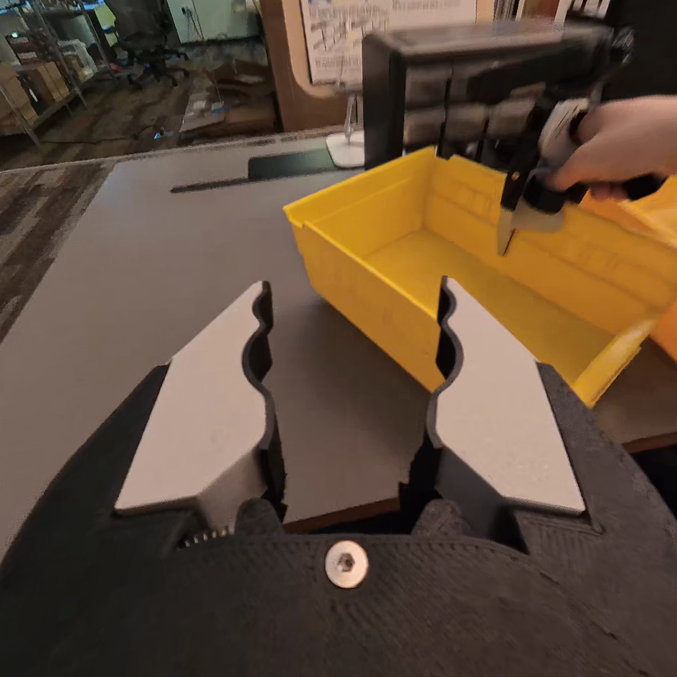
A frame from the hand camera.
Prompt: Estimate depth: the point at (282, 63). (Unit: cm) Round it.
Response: 242 centimeters.

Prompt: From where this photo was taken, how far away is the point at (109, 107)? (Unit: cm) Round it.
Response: 368 centimeters.

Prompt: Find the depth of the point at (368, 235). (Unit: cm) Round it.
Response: 43 centimeters.

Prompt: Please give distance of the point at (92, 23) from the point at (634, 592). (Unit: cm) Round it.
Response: 606 centimeters.

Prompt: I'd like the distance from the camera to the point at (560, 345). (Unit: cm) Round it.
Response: 34 centimeters.

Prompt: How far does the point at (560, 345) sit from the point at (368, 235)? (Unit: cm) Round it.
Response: 24 centimeters.

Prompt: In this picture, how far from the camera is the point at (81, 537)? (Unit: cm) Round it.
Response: 6 centimeters.

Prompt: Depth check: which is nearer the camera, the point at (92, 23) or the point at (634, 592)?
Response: The point at (634, 592).

